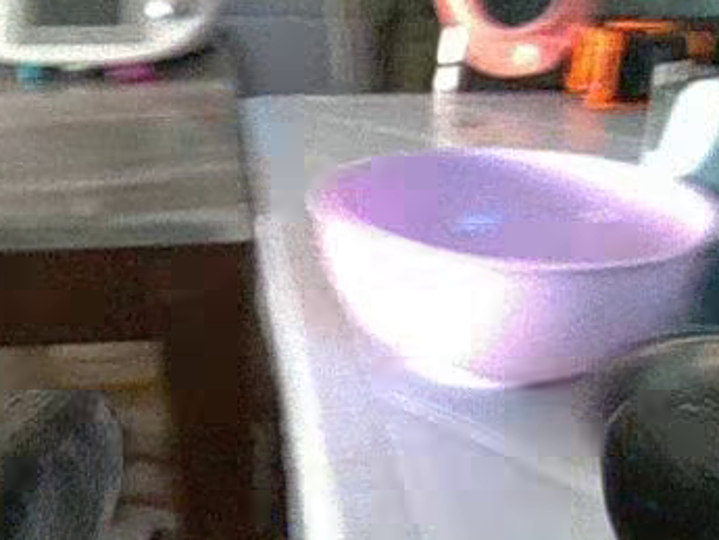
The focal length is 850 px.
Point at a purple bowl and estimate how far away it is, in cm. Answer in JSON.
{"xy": [501, 265], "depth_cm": 25.2}
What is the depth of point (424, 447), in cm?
27.7
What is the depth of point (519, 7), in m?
0.730
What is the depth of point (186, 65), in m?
0.838
